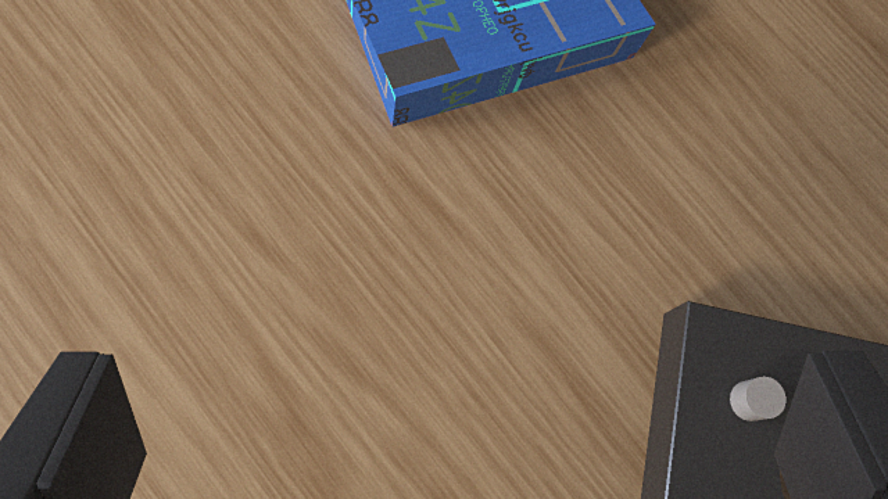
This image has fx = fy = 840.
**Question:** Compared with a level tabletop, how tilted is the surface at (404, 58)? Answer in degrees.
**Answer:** 15

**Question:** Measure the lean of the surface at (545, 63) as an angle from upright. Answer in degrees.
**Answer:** 0

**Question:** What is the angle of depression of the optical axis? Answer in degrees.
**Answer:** 73

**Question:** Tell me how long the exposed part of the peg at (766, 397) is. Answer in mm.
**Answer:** 10

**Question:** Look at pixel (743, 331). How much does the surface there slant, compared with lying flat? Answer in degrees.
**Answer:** 0

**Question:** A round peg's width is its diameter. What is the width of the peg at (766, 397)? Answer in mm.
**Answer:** 11

